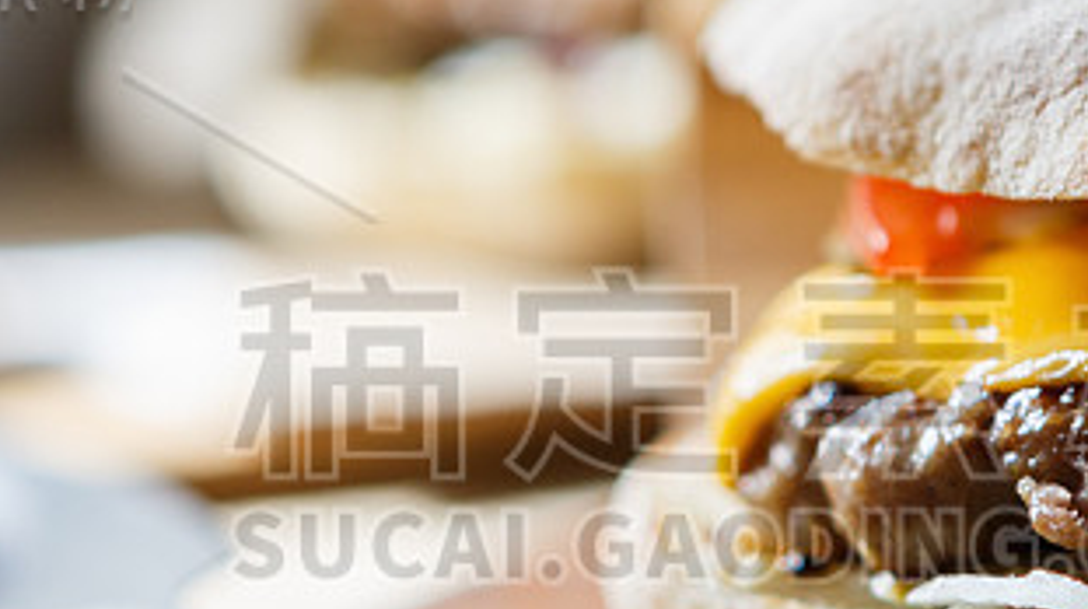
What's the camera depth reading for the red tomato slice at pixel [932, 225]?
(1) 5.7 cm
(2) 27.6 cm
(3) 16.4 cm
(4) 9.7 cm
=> (2) 27.6 cm
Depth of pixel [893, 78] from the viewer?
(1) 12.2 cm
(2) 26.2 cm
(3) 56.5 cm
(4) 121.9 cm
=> (2) 26.2 cm
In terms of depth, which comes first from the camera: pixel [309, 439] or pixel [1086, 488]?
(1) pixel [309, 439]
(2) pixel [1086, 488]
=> (2) pixel [1086, 488]
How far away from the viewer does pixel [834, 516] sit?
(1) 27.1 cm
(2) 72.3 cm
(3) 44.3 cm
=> (1) 27.1 cm
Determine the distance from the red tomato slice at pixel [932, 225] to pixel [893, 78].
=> 1.7 cm
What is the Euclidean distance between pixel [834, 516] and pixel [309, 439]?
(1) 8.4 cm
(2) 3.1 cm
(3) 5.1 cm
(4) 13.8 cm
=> (4) 13.8 cm
